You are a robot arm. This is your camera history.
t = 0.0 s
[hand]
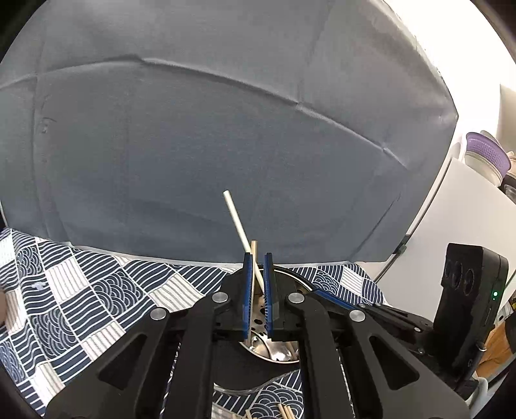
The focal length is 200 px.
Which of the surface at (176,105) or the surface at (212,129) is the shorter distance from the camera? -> surface at (176,105)
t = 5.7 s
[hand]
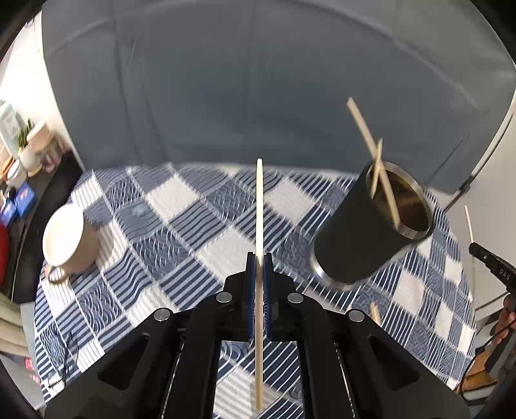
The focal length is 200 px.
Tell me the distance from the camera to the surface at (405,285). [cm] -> 27.9
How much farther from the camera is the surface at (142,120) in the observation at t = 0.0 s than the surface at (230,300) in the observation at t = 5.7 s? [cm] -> 11.8
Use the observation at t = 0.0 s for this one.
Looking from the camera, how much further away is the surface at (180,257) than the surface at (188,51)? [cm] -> 17.6
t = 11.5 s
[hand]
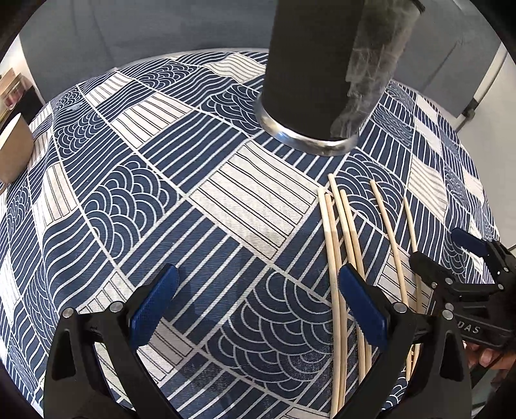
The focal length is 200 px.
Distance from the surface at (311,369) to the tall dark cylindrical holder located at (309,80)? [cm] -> 19.5
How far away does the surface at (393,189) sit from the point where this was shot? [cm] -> 16.4
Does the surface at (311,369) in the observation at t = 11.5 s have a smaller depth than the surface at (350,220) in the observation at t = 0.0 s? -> yes
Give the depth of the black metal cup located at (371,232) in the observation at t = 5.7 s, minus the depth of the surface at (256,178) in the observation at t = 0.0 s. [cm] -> -11.9
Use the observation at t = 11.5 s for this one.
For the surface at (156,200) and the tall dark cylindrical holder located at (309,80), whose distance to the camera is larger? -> surface at (156,200)
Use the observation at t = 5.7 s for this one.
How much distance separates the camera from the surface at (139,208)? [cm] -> 30.3
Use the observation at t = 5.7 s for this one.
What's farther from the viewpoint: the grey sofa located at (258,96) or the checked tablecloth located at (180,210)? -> checked tablecloth
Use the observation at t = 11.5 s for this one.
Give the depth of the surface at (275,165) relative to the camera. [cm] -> 15.7
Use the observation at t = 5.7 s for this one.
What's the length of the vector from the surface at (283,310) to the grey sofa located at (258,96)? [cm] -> 28.1
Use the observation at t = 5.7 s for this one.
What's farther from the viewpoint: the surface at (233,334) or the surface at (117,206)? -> surface at (117,206)
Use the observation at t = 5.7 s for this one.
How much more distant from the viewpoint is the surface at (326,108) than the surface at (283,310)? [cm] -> 20.2
